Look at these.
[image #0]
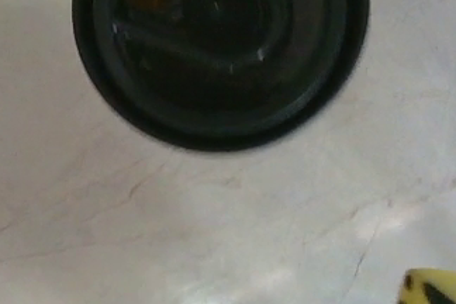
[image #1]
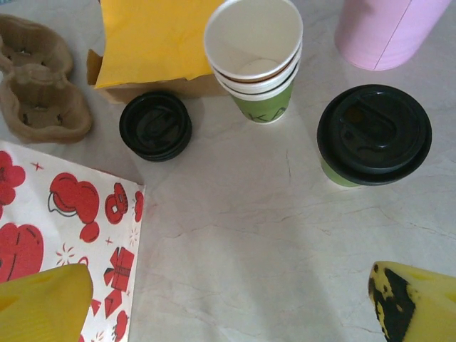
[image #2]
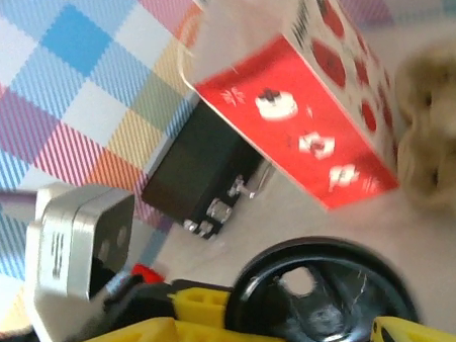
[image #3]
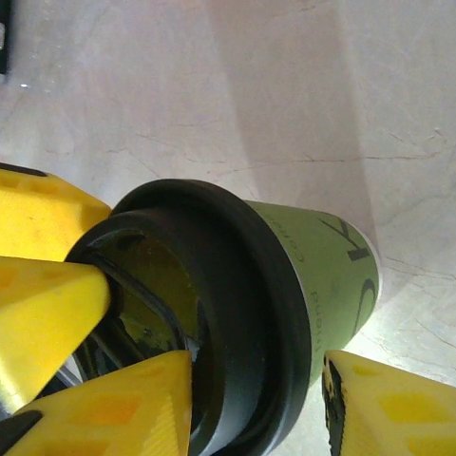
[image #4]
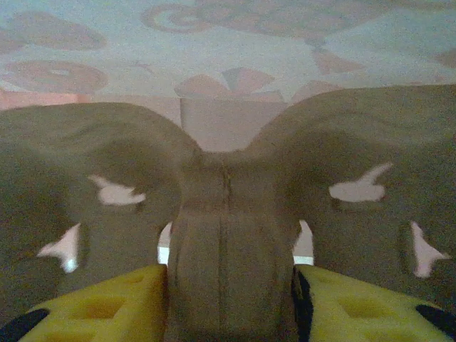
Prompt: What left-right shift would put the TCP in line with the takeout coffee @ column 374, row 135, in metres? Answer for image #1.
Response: 0.119 metres right.

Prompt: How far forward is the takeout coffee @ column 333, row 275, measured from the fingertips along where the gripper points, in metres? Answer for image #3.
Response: 0.029 metres.

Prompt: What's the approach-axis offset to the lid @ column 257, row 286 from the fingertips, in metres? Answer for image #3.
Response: 0.007 metres.

